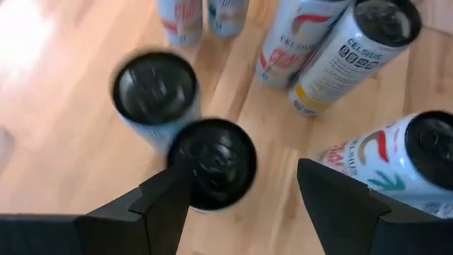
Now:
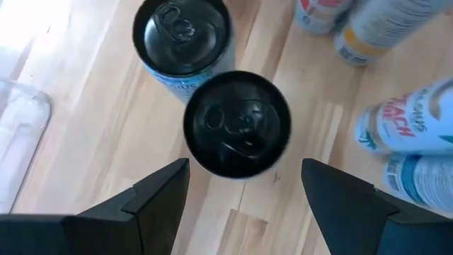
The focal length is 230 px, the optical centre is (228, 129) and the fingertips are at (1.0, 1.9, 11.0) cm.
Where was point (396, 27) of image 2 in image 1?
[332, 89]
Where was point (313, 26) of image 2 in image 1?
[271, 81]
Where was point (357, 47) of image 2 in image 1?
[306, 101]
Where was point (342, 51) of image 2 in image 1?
[295, 103]
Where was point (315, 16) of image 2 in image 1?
[271, 74]
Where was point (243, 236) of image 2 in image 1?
out of view
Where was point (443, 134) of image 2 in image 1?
[369, 178]
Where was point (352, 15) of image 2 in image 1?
[301, 76]
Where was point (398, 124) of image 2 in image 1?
[339, 168]
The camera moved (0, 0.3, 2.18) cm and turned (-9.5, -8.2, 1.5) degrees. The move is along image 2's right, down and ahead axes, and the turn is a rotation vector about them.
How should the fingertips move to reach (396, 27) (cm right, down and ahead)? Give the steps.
In image 1: (332, 89)
Lens distortion: small, but the parallax is too slight for a reliable depth
Depth ~ 19.4 cm
Right of the camera ~ 14.4 cm
Down from the camera ~ -8.8 cm
Offset = (right, down, depth) - fingertips = (14.4, -8.8, 19.4) - (1.0, 1.9, 11.0) = (13.4, -10.7, 8.4) cm
Would the fingertips close on that exact spot? no
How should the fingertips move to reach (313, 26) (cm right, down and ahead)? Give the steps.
In image 1: (271, 81)
Lens distortion: small
With the camera's turn undone = (271, 81) rotated by (9.5, 8.2, -1.5) degrees = (308, 35)
Parallax in y = 35 - 26 = 9 px, too small to triangulate
Depth ~ 26.4 cm
Right of the camera ~ 9.9 cm
Down from the camera ~ -11.9 cm
Offset = (right, down, depth) - fingertips = (9.9, -11.9, 26.4) - (1.0, 1.9, 11.0) = (8.9, -13.8, 15.4) cm
Would the fingertips close on that exact spot? no
